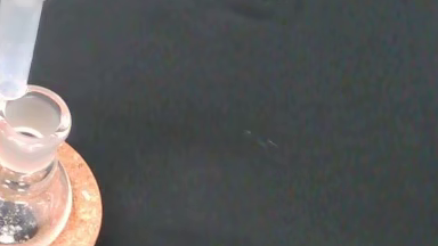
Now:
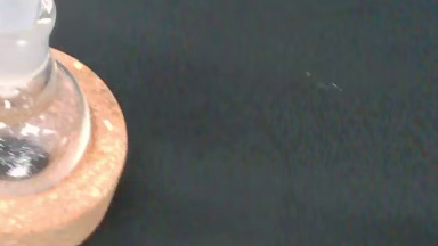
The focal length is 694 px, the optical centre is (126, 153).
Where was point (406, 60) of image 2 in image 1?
[330, 117]
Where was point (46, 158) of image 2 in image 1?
[36, 226]
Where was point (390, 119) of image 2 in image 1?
[316, 170]
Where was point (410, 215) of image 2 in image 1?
out of view
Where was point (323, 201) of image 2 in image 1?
[261, 245]
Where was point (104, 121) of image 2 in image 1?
[82, 192]
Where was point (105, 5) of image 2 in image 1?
[76, 74]
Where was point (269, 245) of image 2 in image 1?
out of view
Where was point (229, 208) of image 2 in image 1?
out of view
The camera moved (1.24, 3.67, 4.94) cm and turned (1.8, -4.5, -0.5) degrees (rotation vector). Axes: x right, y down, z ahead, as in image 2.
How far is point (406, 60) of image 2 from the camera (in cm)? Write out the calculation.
Same point in image 1: (330, 117)
Lens distortion: small
With the camera's turn undone = (330, 117) rotated by (-1.8, 4.5, 0.5) degrees = (391, 140)
Disparity in y = 140 − 60 = 80 px
Pixels from centre = 140 − 153 = -13 px
Depth = (focal length × move down − pixels from centre × move ahead) ÷ disparity = (694 × 3.67 − (-13) × 4.94) ÷ 80 = (2546.98 − (-64.22)) ÷ 80 = 2611.2 ÷ 80 = 32.6 cm
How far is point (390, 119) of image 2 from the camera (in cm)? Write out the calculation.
Same point in image 1: (316, 170)
Lens distortion: small
With the camera's turn undone = (316, 170) rotated by (-1.8, 4.5, 0.5) degrees = (376, 194)
Disparity in y = 194 − 119 = 75 px
Pixels from centre = 194 − 153 = 41 px
Depth = (focal length × move down − pixels from centre × move ahead) ÷ disparity = (694 × 3.67 − 41 × 4.94) ÷ 75 = (2546.98 − 202.54) ÷ 75 = 2344.44 ÷ 75 = 31.3 cm
